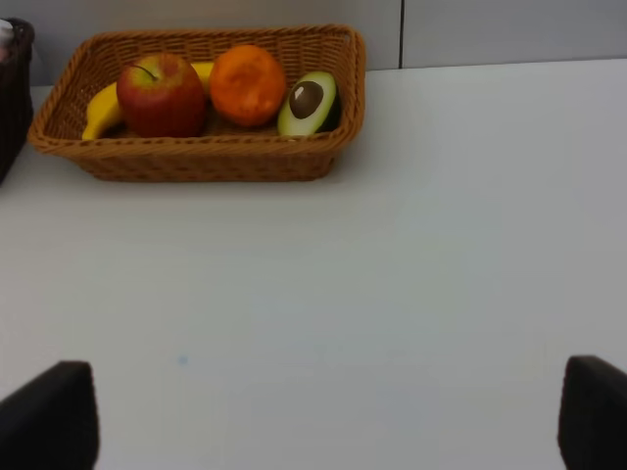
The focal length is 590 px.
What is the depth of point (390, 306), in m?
0.449
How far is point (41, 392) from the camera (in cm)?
10.1
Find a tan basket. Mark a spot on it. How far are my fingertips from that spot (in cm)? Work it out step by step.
Where the fingertips would meet: at (334, 390), depth ≈ 12.0 cm
Tan basket: at (206, 163), depth ≈ 52.1 cm
Ahead = object depth − fingertip depth = 52.1 − 12.0 = 40.1 cm
Right of the fingertips ≈ -9.8 cm
Down from the fingertips ≈ -9.7 cm
Total distance = √(ahead² + right² + down²) = √(40.1² + (-9.8)² + (-9.7)²) = 42.4 cm
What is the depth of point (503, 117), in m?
0.591
